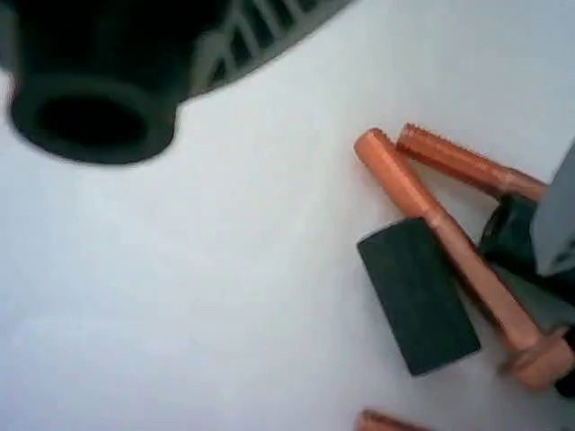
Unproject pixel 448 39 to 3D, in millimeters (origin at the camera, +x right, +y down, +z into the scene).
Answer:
(79, -80, 194)

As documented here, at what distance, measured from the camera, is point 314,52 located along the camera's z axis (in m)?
0.197

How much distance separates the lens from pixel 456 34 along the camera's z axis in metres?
0.194

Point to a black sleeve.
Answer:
[419, 296]

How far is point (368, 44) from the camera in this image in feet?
0.647

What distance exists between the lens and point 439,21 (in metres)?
0.193

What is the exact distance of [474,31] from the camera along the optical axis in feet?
0.634

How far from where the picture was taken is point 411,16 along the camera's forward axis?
19.3 cm

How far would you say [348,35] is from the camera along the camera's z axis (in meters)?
0.195

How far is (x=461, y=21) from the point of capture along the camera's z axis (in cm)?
19.3
